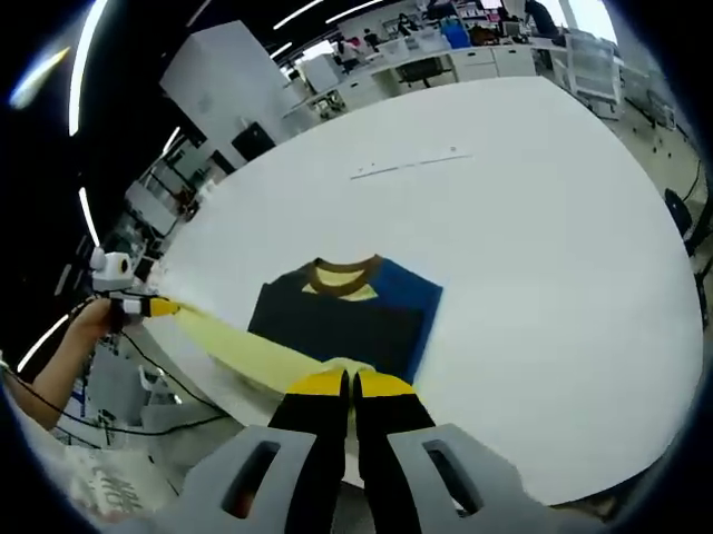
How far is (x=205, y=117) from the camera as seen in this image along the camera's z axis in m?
2.266

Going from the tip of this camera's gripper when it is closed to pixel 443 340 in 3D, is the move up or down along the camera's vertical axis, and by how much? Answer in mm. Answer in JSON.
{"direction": "down", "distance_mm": 31}

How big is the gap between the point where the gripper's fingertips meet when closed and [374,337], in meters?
0.166

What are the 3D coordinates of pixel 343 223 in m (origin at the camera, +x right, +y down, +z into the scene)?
(-0.015, -0.088, 0.464)

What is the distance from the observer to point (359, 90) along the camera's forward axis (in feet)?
6.004

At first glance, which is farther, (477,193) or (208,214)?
(208,214)

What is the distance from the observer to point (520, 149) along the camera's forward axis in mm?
342

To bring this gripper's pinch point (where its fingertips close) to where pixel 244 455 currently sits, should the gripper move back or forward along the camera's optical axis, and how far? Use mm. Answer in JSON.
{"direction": "back", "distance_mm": 78}

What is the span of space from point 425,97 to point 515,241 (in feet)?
2.431

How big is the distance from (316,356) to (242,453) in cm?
27.0

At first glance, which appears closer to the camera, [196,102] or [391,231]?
[391,231]

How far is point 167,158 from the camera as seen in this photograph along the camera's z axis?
18.020ft

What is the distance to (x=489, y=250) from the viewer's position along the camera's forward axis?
28.1cm

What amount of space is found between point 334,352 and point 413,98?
916 millimetres

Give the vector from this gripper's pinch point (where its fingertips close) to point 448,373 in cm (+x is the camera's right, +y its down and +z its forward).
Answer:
(9.6, 6.2, 10.0)

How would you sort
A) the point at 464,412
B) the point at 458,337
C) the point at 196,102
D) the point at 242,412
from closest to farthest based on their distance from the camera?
the point at 464,412 → the point at 458,337 → the point at 242,412 → the point at 196,102

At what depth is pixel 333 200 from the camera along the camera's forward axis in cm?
53.3

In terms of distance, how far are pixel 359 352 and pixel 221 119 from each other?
10.984ft

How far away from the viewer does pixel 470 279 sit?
0.903ft

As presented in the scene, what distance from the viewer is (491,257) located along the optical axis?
275mm

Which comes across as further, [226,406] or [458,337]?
[226,406]

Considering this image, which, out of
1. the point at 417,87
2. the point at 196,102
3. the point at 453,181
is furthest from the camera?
the point at 417,87

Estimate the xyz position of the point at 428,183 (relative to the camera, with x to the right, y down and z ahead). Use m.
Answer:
(0.147, -0.161, 0.414)

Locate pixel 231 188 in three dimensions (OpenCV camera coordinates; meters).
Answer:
(-0.682, -0.449, 1.166)

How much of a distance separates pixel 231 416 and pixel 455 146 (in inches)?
28.22

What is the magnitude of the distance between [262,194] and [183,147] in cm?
788.9

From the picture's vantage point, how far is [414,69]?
7.177 feet
